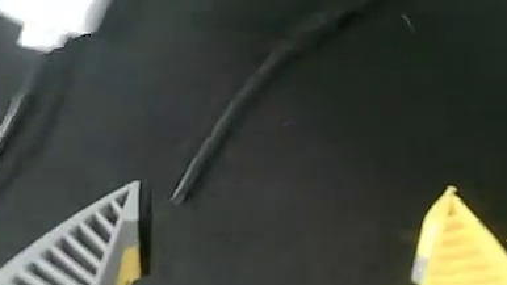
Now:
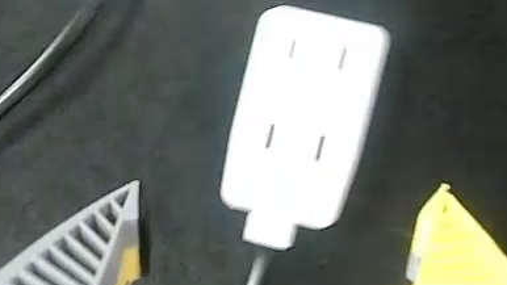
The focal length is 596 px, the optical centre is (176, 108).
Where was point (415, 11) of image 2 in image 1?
[278, 33]
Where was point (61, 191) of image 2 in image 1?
[42, 235]
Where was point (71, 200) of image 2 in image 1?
hidden
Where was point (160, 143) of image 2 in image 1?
[110, 180]
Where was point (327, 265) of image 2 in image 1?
[256, 244]
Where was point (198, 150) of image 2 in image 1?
[140, 178]
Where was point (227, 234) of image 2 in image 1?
[176, 238]
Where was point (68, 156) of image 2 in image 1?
[42, 207]
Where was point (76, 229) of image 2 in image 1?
on the gripper
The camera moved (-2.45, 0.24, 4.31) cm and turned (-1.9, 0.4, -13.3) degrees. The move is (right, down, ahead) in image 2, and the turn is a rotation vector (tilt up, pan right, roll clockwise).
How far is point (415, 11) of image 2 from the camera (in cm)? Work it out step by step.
In image 1: (278, 33)
Lens distortion: small
Corrected for the turn = (278, 33) rotated by (1.9, -0.4, 13.3) degrees = (291, 38)
Parallax in x = 291 - 415 = -124 px
Pixels from centre = 291 - 176 = 115 px
Depth = (focal length * move right - pixels from centre * move ahead) / parallax = (596 * (-2.45) - 115 * 4.31) / (-124) = (-1460.2 - 495.65) / (-124) = -1955.85 / (-124) = 15.8 cm
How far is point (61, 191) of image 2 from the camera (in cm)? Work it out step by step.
In image 1: (42, 235)
Lens distortion: small
Corrected for the turn = (42, 235) rotated by (1.9, -0.4, 13.3) degrees = (15, 180)
Parallax in x = 15 - 61 = -46 px
Pixels from centre = 15 - 176 = -161 px
Depth = (focal length * move right - pixels from centre * move ahead) / parallax = (596 * (-2.45) - (-161) * 4.31) / (-46) = (-1460.2 - (-693.91)) / (-46) = -766.29 / (-46) = 16.7 cm
